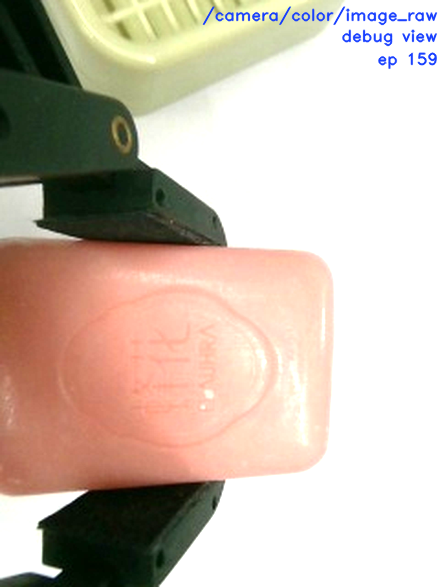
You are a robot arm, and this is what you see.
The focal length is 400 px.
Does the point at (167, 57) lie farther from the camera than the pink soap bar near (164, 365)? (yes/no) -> yes
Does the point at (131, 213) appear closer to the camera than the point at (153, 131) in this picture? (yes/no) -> yes
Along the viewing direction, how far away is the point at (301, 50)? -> 6.9 in
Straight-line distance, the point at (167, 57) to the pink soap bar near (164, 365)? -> 4.0 in
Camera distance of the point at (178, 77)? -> 5.5 in
